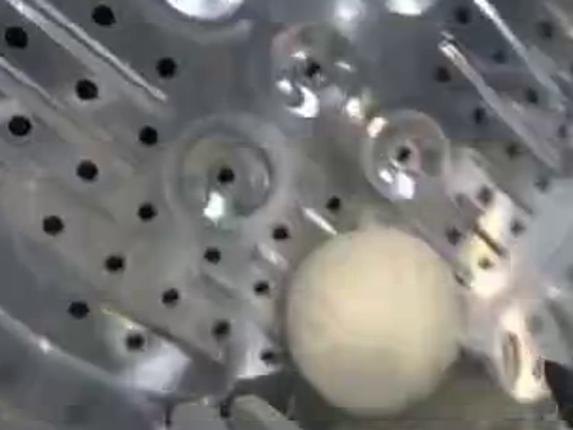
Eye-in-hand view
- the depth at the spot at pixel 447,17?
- It's roughly 24.0 cm from the lens.
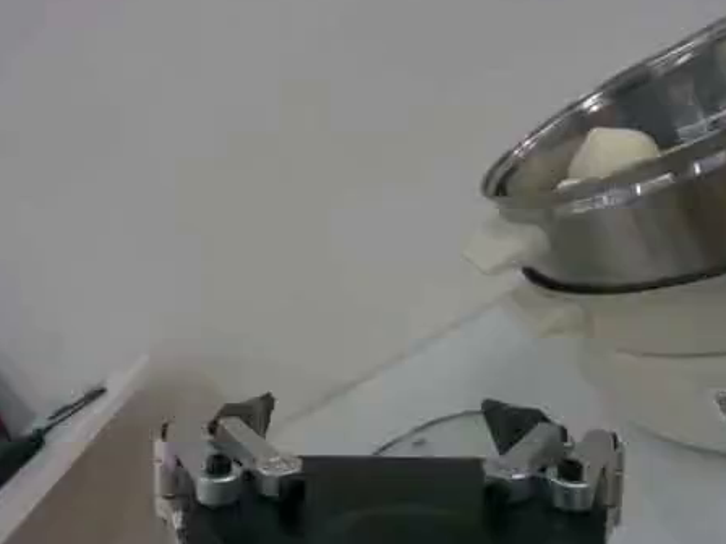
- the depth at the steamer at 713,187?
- It's roughly 25.9 cm from the lens.
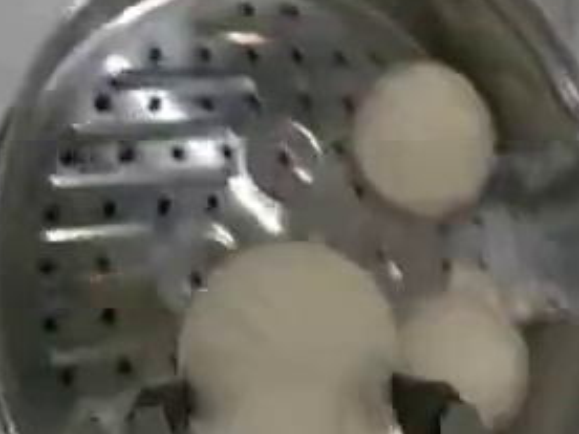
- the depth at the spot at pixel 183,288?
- It's roughly 31.1 cm from the lens.
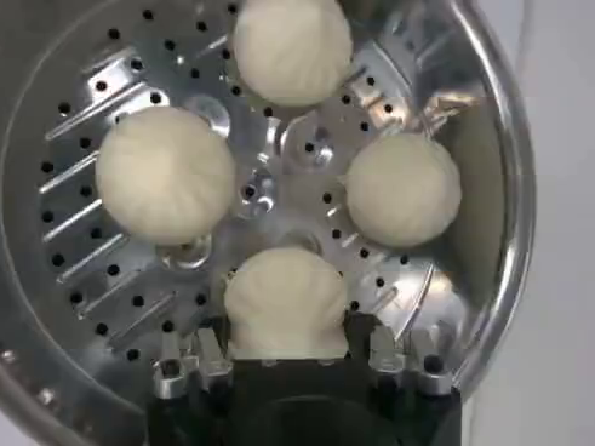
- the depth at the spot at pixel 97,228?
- It's roughly 22.1 cm from the lens.
